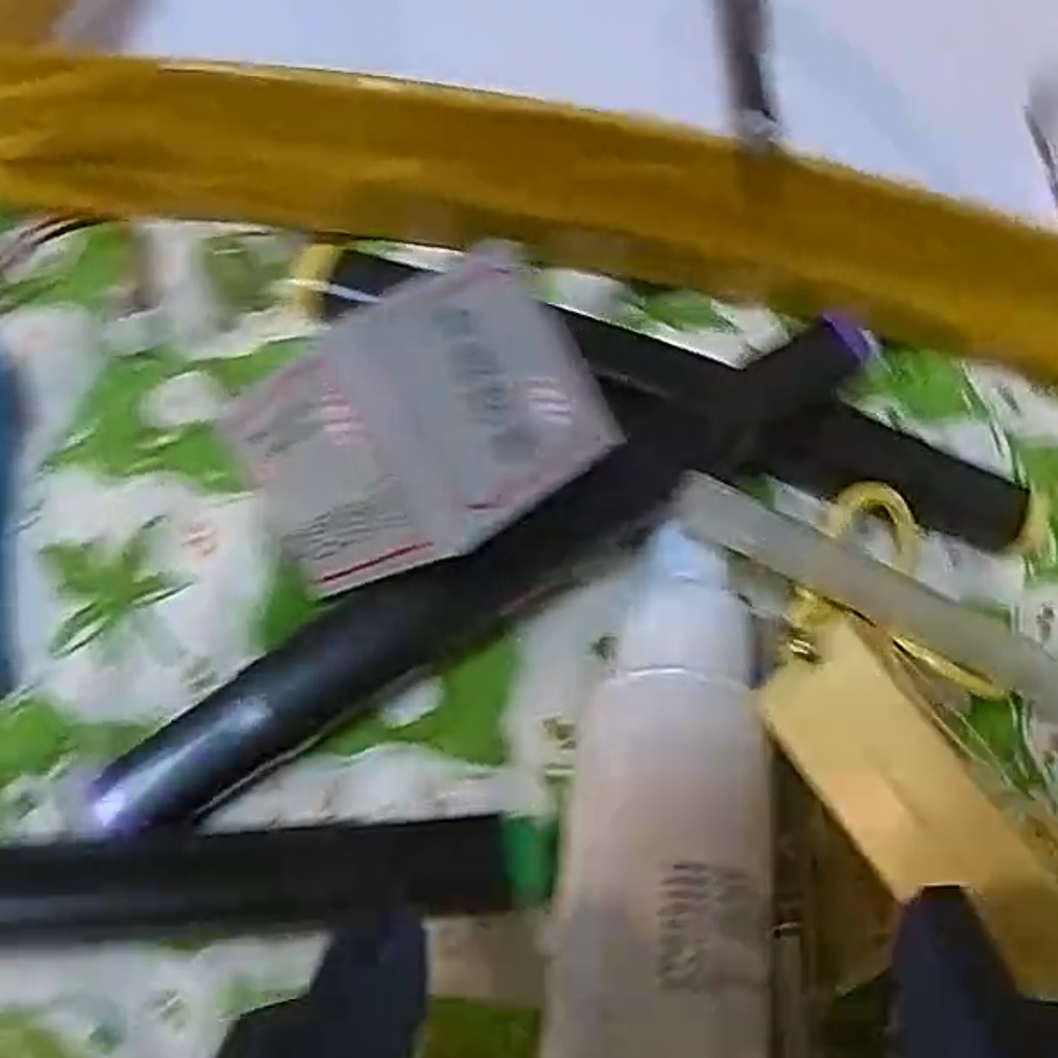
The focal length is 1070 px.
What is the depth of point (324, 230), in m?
0.193
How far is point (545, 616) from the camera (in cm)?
17.2
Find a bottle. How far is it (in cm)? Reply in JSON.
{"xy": [657, 955], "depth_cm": 12.8}
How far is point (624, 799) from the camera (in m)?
0.142
